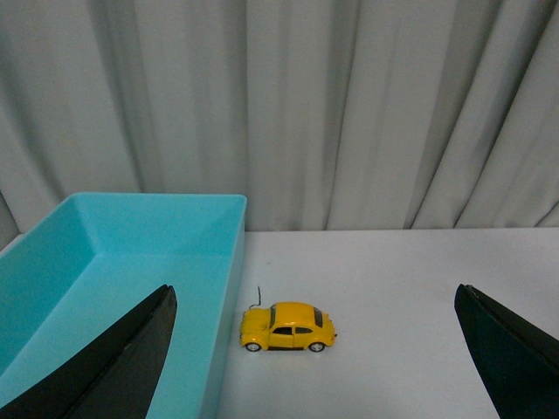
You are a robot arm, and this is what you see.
sensor-to-white table located at [403, 287] distance: 47cm
the yellow toy car located at [288, 326] depth from viewpoint: 36cm
real length of the yellow toy car located at [288, 326]: 10cm
the yellow toy car located at [288, 326] grip opening: 5cm
Euclidean distance the yellow toy car located at [288, 326] to the white table located at [403, 287]: 19cm
